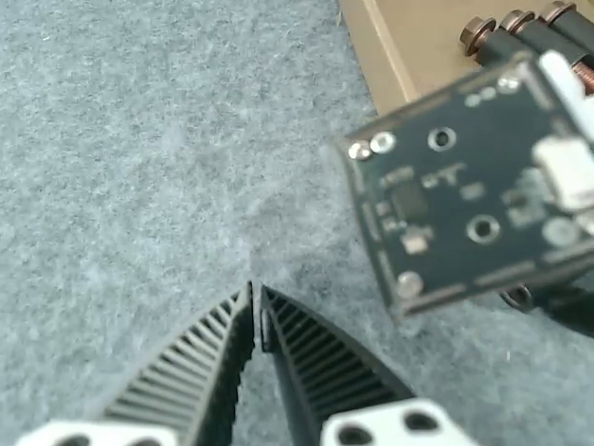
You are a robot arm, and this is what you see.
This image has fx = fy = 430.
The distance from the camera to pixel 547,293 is 14.7 centimetres.
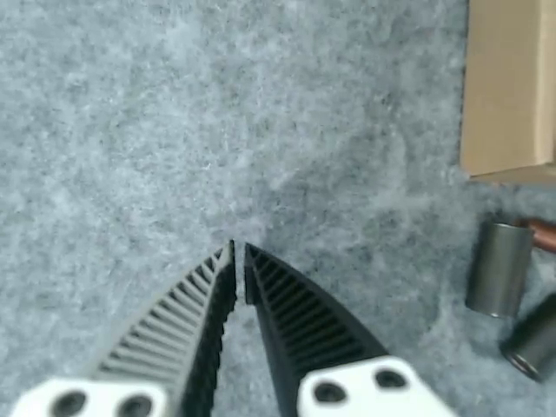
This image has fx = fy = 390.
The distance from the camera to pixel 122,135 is 13.9 centimetres.
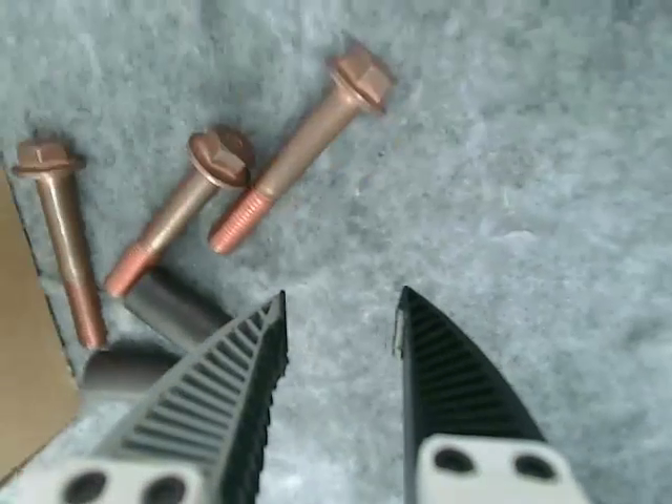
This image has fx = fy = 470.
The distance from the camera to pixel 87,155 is 15.5 centimetres.
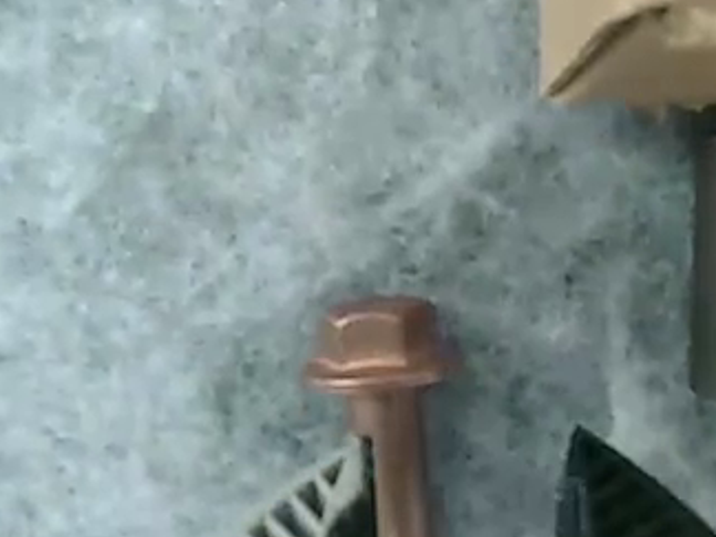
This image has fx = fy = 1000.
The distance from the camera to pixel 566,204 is 12.8 centimetres.
